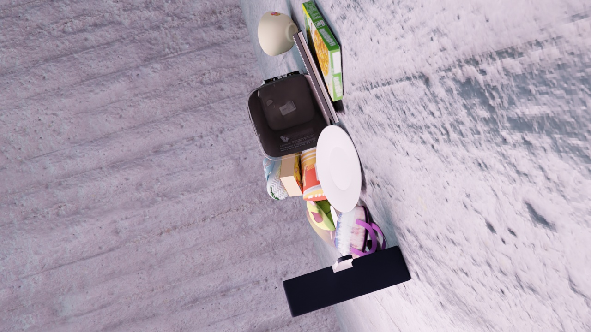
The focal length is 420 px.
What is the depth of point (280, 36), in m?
1.10
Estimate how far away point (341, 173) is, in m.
1.00
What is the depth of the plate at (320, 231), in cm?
146.5
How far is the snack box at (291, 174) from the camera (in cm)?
119.0
